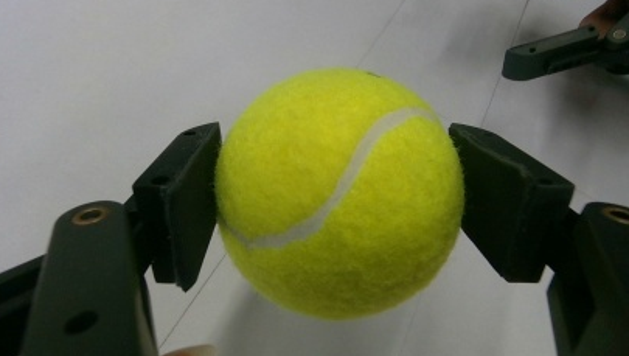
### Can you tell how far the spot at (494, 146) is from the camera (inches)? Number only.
3.6

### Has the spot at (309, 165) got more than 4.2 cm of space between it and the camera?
Yes.

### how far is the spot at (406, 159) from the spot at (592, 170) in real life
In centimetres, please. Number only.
22.5

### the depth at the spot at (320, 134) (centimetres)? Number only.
7.7

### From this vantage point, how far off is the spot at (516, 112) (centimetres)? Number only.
24.0

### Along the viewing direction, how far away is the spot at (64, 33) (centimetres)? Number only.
19.7

